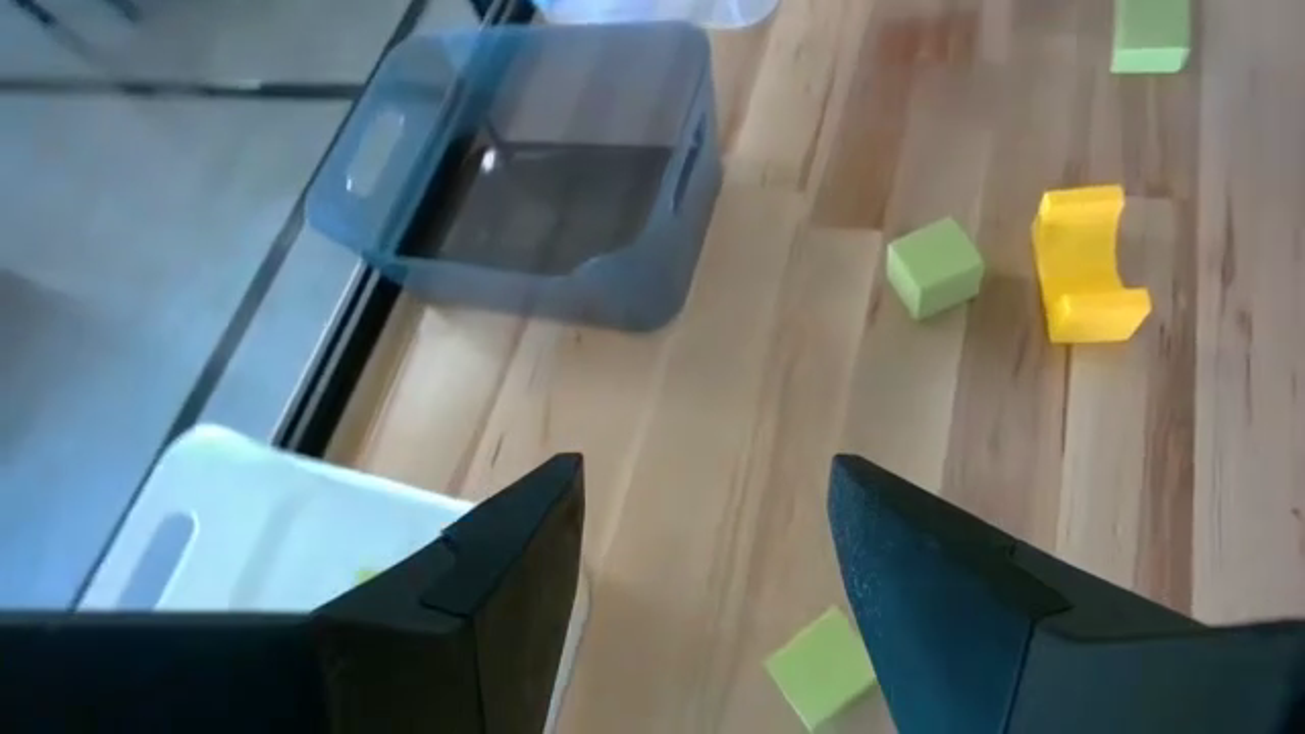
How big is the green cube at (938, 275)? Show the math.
Physical size ≈ 3.8 cm
Endpoints: (918, 230), (952, 306)
Size in pixels = √((952 − 918)² + (306 − 230)²) = 83 px
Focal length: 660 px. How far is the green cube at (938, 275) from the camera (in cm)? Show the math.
Distance = focal length × physical size / size in pixels = 660 × 3.8 / 83 = 30.2 cm
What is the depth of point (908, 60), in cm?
37.6
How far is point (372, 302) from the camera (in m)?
0.394
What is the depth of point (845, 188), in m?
0.352
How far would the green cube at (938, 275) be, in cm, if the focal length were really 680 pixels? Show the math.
Distance = focal length × physical size / size in pixels = 680 × 3.8 / 83 = 31.1 cm
